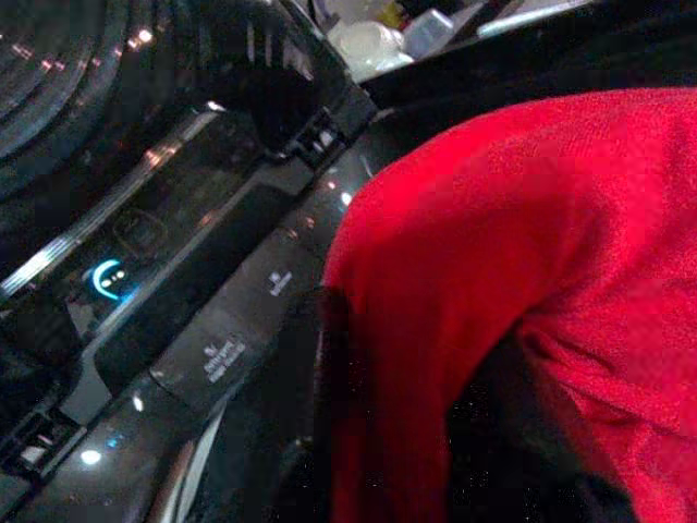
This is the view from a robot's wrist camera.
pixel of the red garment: x=524, y=271
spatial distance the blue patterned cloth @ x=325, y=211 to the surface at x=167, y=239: Blue patterned cloth not visible.
